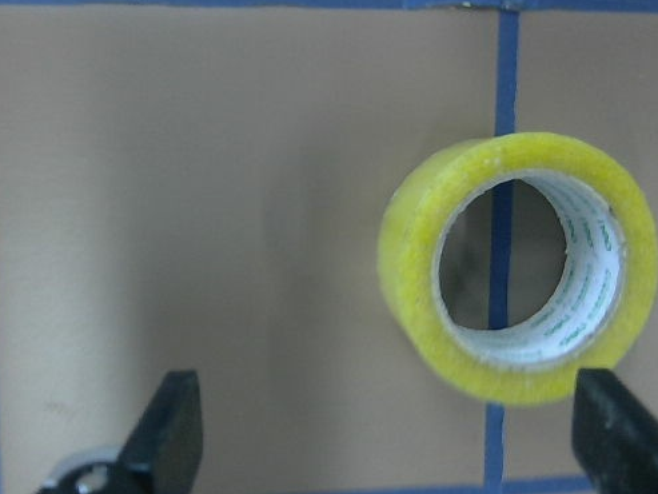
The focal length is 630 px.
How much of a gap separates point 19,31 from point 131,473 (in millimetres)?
228

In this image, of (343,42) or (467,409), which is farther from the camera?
(467,409)

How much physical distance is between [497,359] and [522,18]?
0.157 m

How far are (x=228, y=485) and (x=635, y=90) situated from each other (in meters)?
0.271

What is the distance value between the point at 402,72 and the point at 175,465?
211mm

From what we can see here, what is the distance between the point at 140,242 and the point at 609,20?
241 millimetres

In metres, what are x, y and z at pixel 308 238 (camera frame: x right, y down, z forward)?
(-0.009, -0.004, 0.289)

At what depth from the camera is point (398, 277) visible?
9.69 inches

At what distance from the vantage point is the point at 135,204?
11.04 inches

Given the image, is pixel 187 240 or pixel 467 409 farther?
pixel 467 409

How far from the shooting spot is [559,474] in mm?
314

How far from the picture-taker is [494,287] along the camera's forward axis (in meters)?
0.301

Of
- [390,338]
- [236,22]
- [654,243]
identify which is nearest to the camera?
[654,243]

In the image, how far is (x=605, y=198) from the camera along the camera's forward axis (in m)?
0.250

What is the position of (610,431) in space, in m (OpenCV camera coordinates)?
(0.056, 0.037, 0.124)

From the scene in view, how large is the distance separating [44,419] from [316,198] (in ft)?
0.526

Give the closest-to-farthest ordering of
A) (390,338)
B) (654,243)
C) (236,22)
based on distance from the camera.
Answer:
(654,243)
(236,22)
(390,338)

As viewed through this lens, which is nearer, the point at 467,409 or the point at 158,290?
the point at 158,290

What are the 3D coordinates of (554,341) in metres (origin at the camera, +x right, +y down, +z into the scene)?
(0.098, 0.041, 0.270)

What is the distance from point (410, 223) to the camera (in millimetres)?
245

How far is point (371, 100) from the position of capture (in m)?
0.285

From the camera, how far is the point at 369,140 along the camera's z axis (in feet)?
0.941

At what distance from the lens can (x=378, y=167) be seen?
0.947 ft
